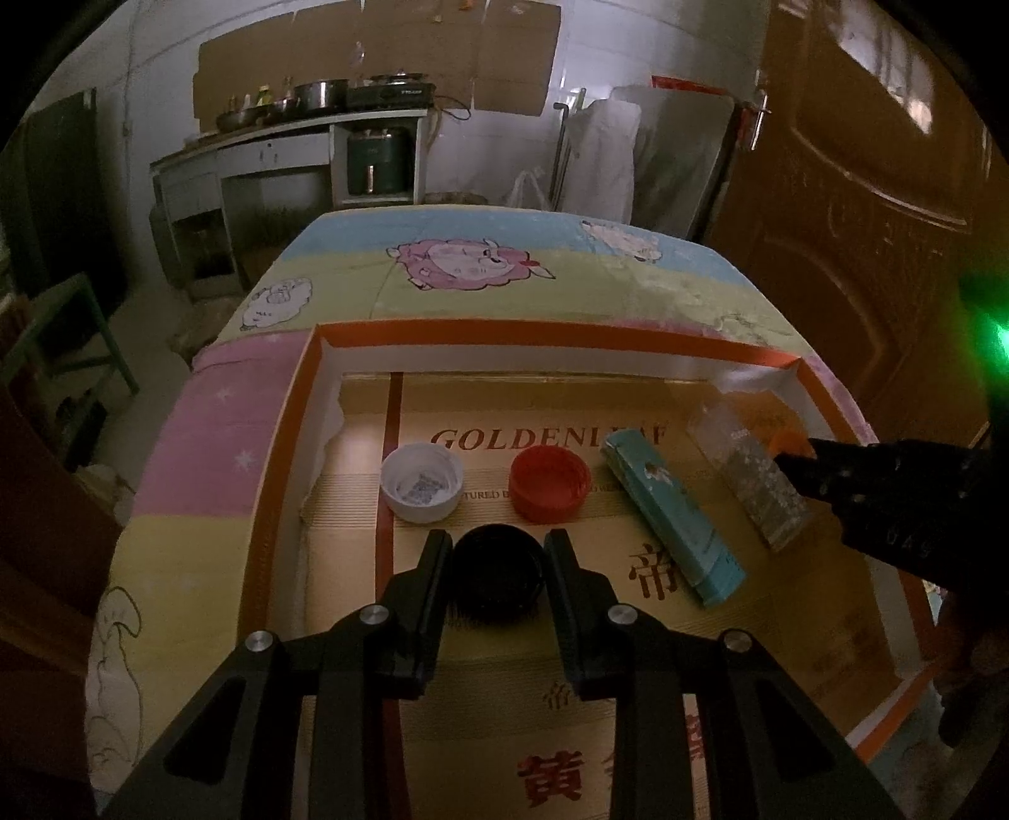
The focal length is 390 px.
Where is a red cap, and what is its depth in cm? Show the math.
Location: (548, 479)
Endpoints: (509, 484), (590, 484)
Size in pixels = 590 - 509 = 81 px
Real size ≈ 3.0 cm
Depth = focal length · real size / size in pixels = 390 · 3.0 / 81 = 14.4 cm
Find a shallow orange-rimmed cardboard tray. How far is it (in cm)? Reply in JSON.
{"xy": [327, 547], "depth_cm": 12.5}
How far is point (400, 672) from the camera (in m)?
0.065
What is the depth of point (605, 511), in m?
0.149
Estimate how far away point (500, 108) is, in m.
1.296
